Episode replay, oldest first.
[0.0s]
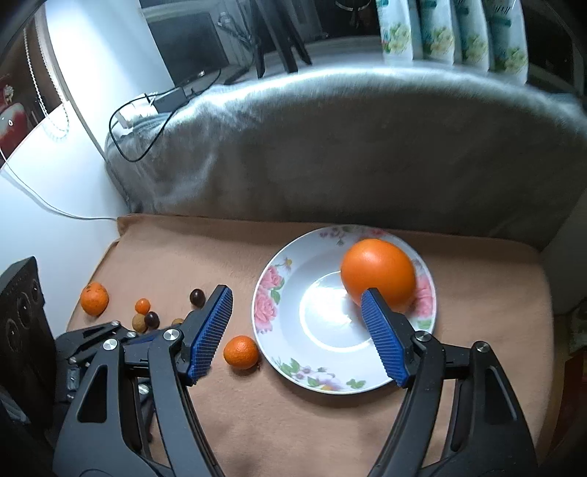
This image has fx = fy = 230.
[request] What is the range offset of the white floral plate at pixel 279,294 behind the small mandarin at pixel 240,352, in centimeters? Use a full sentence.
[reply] From the viewpoint, the white floral plate at pixel 279,294 is farther than the small mandarin at pixel 240,352 by approximately 4.4 cm.
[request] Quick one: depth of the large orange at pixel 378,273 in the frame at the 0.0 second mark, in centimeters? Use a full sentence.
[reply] Along the camera's viewing axis, the large orange at pixel 378,273 in the frame at the 0.0 second mark is 17.7 cm out.
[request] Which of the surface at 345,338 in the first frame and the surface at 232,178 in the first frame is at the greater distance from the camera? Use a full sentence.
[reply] Checking the surface at 345,338 in the first frame against the surface at 232,178 in the first frame, the farther from the camera turns out to be the surface at 232,178 in the first frame.
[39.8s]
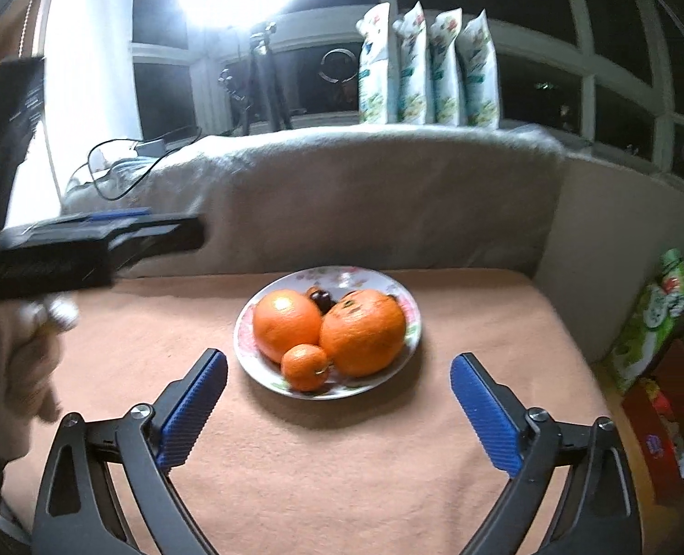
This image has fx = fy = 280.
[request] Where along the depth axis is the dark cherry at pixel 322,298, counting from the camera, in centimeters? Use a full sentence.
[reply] From the look of it, the dark cherry at pixel 322,298 is 28.0 cm from the camera.
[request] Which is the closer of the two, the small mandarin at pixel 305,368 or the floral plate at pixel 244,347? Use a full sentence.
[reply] Comparing the small mandarin at pixel 305,368 with the floral plate at pixel 244,347, the nearer to the camera is the small mandarin.
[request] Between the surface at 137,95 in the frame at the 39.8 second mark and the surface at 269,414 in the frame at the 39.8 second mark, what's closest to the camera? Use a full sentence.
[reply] Between the surface at 137,95 in the frame at the 39.8 second mark and the surface at 269,414 in the frame at the 39.8 second mark, the one more in the foreground is the surface at 269,414 in the frame at the 39.8 second mark.
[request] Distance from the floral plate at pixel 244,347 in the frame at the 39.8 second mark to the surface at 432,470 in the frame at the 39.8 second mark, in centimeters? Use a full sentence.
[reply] The 3D distance between the surface at 432,470 in the frame at the 39.8 second mark and the floral plate at pixel 244,347 in the frame at the 39.8 second mark comes to 19.3 cm.
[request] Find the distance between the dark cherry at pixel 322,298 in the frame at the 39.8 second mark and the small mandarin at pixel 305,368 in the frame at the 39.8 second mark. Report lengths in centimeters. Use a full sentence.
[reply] The distance from the dark cherry at pixel 322,298 in the frame at the 39.8 second mark to the small mandarin at pixel 305,368 in the frame at the 39.8 second mark is 9.4 cm.
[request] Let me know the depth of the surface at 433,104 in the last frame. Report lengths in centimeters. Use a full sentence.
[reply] In camera coordinates, the surface at 433,104 in the last frame has a depth of 39.0 cm.
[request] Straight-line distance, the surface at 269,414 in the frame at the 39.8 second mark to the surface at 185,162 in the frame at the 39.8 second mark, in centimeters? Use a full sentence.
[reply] The distance of the surface at 269,414 in the frame at the 39.8 second mark from the surface at 185,162 in the frame at the 39.8 second mark is about 30.7 cm.
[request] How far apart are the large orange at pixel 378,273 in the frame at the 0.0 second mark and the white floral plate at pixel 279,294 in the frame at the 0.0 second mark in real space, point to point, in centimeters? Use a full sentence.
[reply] Measured point to point, the large orange at pixel 378,273 in the frame at the 0.0 second mark and the white floral plate at pixel 279,294 in the frame at the 0.0 second mark are 10.9 cm apart.
